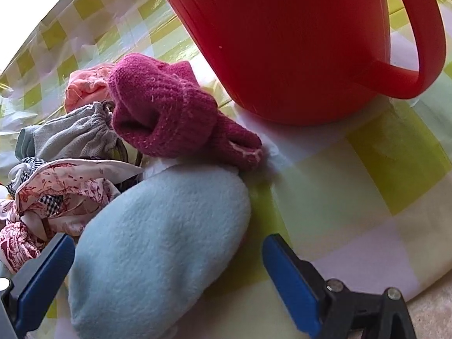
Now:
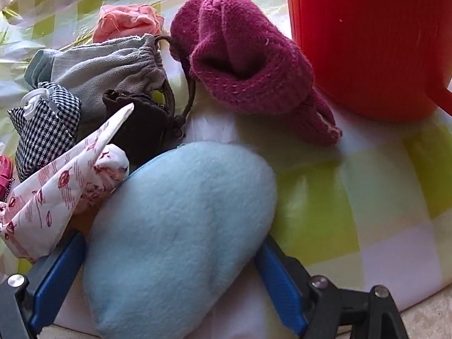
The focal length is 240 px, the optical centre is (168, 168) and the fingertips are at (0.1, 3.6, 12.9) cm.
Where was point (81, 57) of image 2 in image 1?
[53, 130]
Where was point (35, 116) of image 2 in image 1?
[22, 187]
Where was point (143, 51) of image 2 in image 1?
[94, 119]
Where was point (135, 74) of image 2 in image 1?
[92, 140]
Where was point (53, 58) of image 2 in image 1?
[33, 134]
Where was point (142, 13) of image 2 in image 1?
[99, 77]
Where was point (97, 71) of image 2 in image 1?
[65, 142]
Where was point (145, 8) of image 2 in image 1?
[101, 71]
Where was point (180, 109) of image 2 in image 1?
[132, 162]
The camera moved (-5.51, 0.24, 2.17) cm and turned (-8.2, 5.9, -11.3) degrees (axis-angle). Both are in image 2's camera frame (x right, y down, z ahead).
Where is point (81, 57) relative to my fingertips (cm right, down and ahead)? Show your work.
In image 1: (53, 130)
Lens distortion: large, but it has little effect on this depth
Without the rotation = (53, 130) rotated by (8.2, -5.9, 11.3) degrees = (30, 64)
Shift in x = 30 - 81 = -51 px
Pixels from centre = 30 - 168 = -138 px
Depth = (focal length × move right - pixels from centre × move ahead) / shift = (240 × (-5.51) - (-138) × 2.17) / (-51) = (-1322.4 - (-299.46)) / (-51) = -1022.94 / (-51) = 20.1 cm
Right of the camera ≈ -8.4 cm
Down from the camera ≈ -10.7 cm
From the fingertips = (right, down, depth) - fingertips = (-8.4, -10.7, 20.1) - (0.1, 3.6, 12.9) = (-8.5, -14.3, 7.2) cm
If I closed now, would that point be between the fingertips? no
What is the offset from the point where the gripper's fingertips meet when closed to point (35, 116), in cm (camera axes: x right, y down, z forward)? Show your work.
In image 1: (22, 187)
Lens distortion: too large to triangulate
Depth by eye ≈ 14.4 cm
Right of the camera ≈ -9.2 cm
Down from the camera ≈ -3.6 cm
From the fingertips = (right, down, depth) - fingertips = (-9.2, -3.6, 14.4) - (0.1, 3.6, 12.9) = (-9.3, -7.2, 1.5) cm
If I closed now, would that point be between the fingertips? no
